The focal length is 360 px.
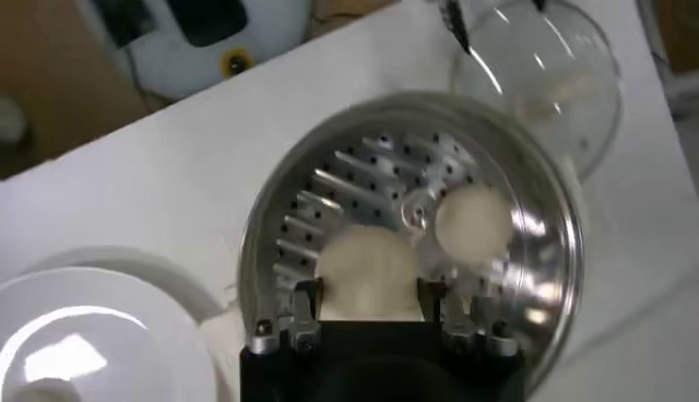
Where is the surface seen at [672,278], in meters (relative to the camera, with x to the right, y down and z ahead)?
(0.560, 0.128, 0.631)

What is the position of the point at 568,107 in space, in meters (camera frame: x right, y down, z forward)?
(0.341, -0.155, 0.570)

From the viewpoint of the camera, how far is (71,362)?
0.435 m

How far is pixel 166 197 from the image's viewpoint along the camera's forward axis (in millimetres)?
452

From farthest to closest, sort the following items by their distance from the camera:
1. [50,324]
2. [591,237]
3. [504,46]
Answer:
[591,237], [504,46], [50,324]

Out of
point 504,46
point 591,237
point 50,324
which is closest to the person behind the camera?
point 50,324

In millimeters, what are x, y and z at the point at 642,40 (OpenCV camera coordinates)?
(479, -272, 595)

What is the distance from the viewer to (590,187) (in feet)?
1.931

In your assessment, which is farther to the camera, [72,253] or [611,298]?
[611,298]

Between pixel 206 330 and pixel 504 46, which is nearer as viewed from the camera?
pixel 206 330

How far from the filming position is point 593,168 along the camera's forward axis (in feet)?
1.930

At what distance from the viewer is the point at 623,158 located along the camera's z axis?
600 mm

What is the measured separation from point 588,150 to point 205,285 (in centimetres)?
61.5

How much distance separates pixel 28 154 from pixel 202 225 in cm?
93.7

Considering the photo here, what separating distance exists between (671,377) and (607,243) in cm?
24.4

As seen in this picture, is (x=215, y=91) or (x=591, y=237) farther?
(x=591, y=237)

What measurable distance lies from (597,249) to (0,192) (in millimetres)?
839

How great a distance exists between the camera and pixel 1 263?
417 mm

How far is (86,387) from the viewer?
0.441 metres

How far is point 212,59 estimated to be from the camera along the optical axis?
2.938ft

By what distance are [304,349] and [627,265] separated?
2.231 feet

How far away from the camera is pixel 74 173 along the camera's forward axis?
429mm

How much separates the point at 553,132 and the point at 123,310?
2.148ft
